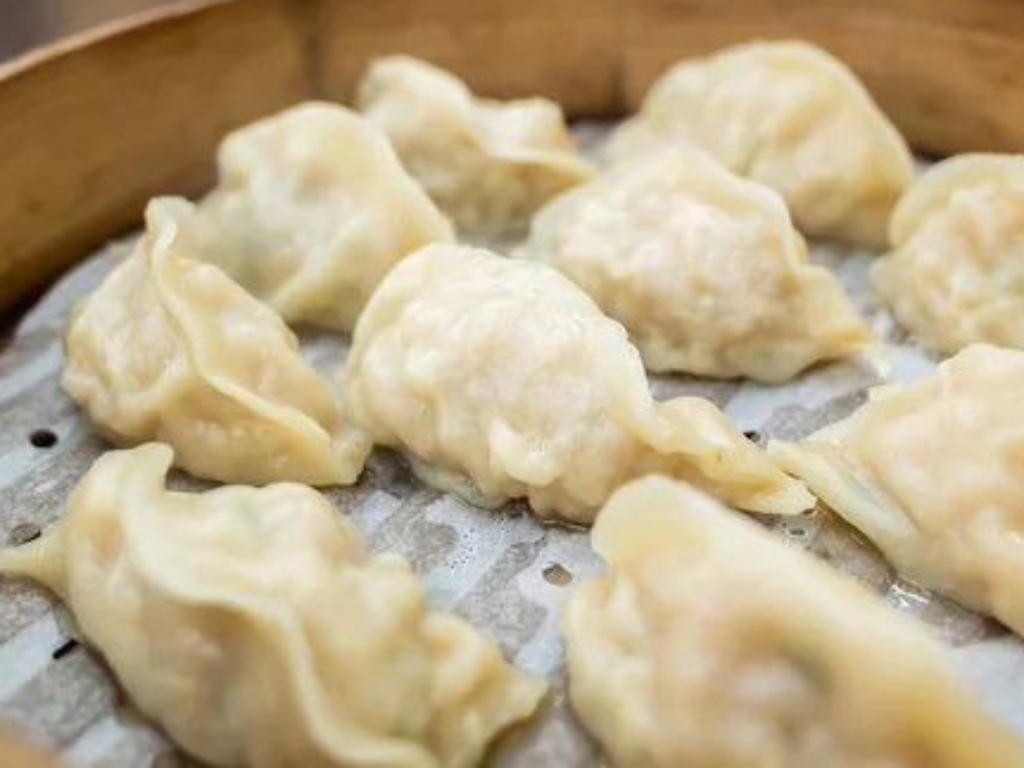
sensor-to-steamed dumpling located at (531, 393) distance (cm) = 37
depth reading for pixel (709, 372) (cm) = 41
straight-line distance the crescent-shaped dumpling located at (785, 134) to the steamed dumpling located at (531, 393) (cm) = 10
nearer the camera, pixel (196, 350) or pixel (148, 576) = pixel (148, 576)
